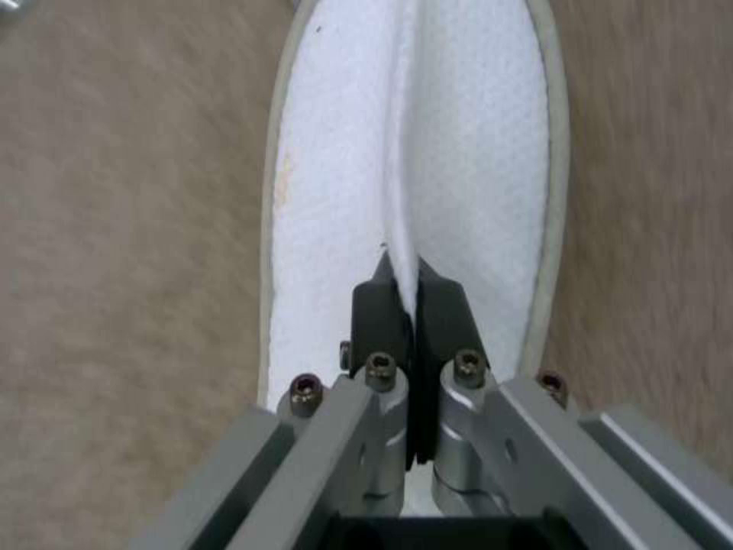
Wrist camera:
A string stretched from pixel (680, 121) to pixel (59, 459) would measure 35.0 cm.
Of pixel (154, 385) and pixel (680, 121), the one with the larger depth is pixel (154, 385).
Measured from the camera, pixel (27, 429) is 23.8 cm away.
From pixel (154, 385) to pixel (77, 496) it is 7.1 cm.
